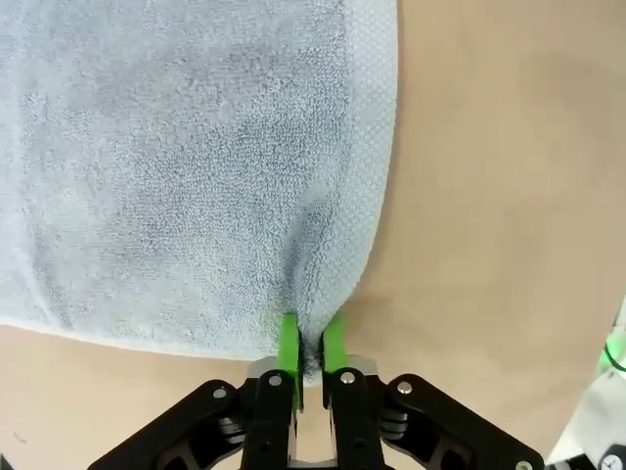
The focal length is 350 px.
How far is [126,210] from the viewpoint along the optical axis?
0.145 m

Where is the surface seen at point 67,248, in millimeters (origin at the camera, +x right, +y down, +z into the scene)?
(-127, 3, 154)

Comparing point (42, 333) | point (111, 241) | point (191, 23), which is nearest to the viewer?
point (191, 23)

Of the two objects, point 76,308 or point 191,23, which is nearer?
point 191,23

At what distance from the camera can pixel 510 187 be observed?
13.2 cm

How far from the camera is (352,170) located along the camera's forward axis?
0.133m

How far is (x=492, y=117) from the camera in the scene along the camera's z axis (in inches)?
4.87

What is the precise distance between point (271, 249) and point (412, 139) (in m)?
0.072

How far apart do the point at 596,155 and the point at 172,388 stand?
250mm

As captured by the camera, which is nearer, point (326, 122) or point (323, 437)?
point (326, 122)

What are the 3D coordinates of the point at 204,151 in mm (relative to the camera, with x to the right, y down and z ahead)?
(-43, -36, 135)

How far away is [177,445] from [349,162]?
4.41 inches

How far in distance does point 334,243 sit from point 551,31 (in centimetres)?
13.5

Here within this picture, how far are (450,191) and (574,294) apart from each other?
9.3cm

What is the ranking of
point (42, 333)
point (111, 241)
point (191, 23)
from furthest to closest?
point (42, 333) > point (111, 241) > point (191, 23)

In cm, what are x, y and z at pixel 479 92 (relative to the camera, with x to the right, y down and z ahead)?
(6.7, -5.9, 12.1)

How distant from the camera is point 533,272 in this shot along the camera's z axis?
0.144 meters

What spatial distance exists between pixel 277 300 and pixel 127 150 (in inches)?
3.68

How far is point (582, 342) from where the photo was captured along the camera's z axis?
15.5 cm

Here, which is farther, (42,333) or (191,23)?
(42,333)

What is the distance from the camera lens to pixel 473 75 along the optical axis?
0.119 m

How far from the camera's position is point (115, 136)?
0.135 m

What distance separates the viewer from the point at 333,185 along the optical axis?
0.137 metres
